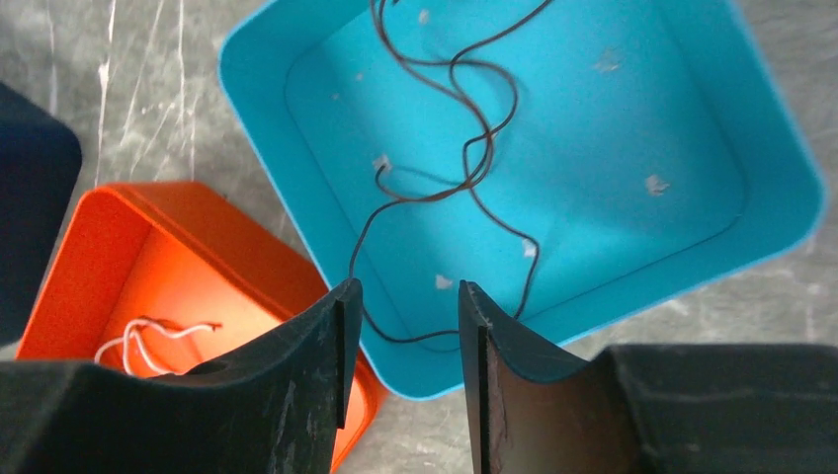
gripper close to the orange bin at (128, 257): should it move right or left to back off? Return JSON.
Answer: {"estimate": "right"}
Which side of the image would the orange bin at (128, 257) move toward on its way to the teal bin at (613, 148), the left or the right? Return JSON.
Answer: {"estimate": "right"}
Which direction on screen, down or up, brings the orange bin at (128, 257) to the teal bin at (613, 148)? Return JSON.
Answer: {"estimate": "up"}
